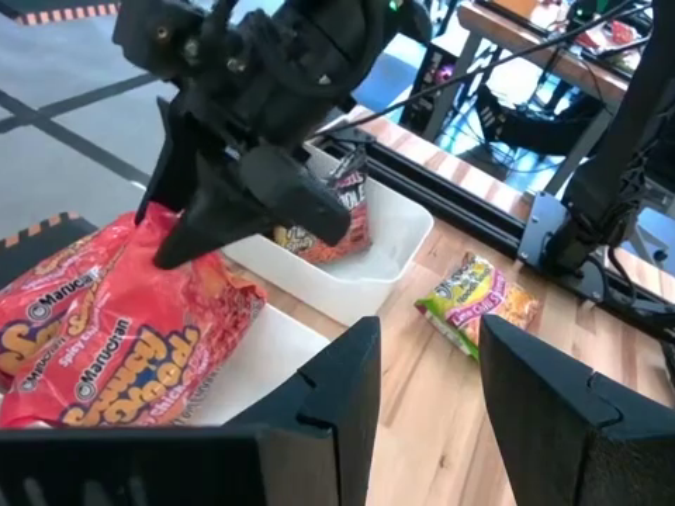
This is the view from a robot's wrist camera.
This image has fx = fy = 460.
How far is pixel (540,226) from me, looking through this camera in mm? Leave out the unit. 649
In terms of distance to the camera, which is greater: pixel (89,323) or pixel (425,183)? pixel (425,183)
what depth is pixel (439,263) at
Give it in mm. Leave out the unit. 569
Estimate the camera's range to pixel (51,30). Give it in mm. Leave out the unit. 2416
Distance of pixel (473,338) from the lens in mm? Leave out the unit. 450
